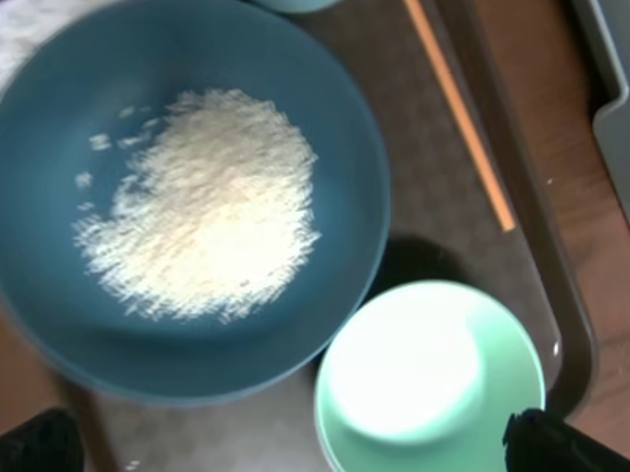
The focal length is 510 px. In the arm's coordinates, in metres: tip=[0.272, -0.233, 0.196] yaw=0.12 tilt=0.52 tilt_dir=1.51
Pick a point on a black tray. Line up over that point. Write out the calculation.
Black tray: at (212, 469)
Going straight down, the gripper lands at: (255, 335)
Gap right in the image ≈ -0.024 m
Gap up in the image ≈ -0.079 m
Image right, in the arm's axes = (cos(yaw), sin(yaw)) = (cos(0.12), sin(0.12)) = (0.993, 0.120)
Image up, in the arm's axes = (-sin(yaw), cos(yaw)) = (-0.120, 0.993)
Move = gap right × image right + gap up × image up = -0.024 × (0.993, 0.120) + (-0.079) × (-0.120, 0.993) = (-0.014, -0.081) m
Target = tip + move = (0.272, -0.233) + (-0.014, -0.081) = (0.258, -0.314) m
Distance to move = √((-0.014)² + (-0.081)²) = 0.082 m
Lined up already (within 0.02 m)? 0.082 ≥ 0.02, so no
